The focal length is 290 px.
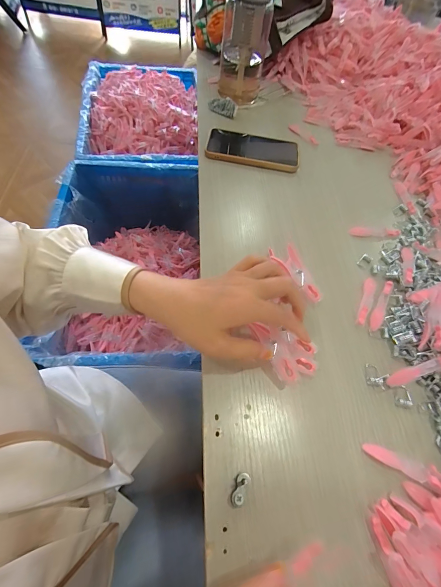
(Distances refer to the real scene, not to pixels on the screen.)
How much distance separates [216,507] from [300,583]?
0.077m

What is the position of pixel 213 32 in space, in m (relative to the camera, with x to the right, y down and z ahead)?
(-0.014, -0.566, 0.604)

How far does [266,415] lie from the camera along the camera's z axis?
295 mm

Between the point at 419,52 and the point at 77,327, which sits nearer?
the point at 419,52

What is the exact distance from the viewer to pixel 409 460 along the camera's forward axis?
0.279 meters

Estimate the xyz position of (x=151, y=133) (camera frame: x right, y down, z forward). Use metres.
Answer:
(-0.246, -0.578, 1.028)

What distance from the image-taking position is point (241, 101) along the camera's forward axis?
1.870 feet

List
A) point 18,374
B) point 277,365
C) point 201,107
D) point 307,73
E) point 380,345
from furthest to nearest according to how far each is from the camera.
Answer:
point 307,73 > point 201,107 > point 380,345 > point 277,365 > point 18,374

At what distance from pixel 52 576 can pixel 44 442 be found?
0.094 m

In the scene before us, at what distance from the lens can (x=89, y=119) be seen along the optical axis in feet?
3.443

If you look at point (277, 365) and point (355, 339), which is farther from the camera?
point (355, 339)

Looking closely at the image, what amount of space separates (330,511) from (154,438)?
0.853 ft

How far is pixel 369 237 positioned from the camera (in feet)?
1.388

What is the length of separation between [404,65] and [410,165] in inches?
10.95

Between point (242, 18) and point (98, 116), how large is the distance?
31.84 inches

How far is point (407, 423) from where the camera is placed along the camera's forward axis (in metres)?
0.302

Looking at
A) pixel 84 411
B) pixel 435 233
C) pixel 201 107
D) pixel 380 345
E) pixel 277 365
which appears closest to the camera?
pixel 277 365

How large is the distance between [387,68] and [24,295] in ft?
2.628

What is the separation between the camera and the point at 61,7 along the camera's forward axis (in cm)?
193.2

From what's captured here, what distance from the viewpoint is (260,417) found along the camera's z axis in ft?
0.963

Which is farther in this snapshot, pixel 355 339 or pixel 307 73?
pixel 307 73

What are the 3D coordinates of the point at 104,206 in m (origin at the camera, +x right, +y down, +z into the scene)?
(-0.402, -0.303, 1.010)

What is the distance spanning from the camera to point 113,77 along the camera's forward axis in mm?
1164
